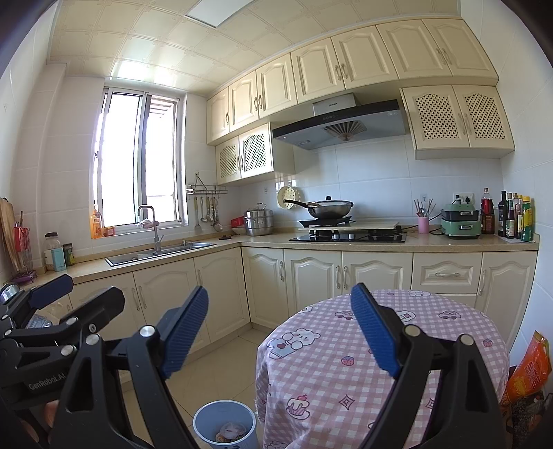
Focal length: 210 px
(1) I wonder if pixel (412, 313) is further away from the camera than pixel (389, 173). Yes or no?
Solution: No.
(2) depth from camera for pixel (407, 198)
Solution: 1.36 m.
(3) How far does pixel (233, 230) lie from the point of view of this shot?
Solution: 2.21 m.
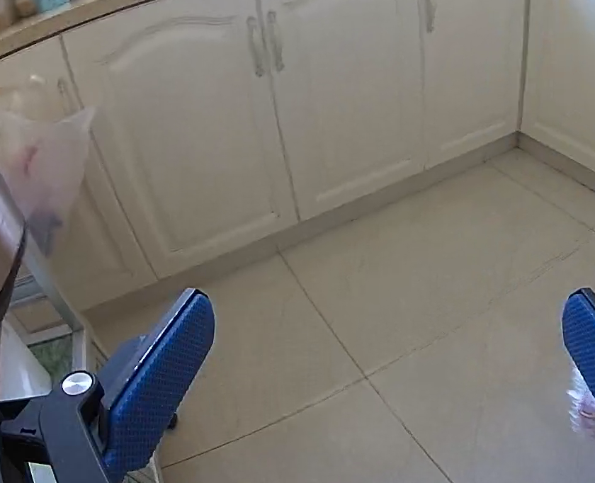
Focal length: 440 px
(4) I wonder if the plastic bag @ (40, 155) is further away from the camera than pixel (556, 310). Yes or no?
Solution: No.
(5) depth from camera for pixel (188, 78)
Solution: 0.86 m.
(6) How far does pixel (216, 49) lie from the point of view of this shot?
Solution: 0.84 m.
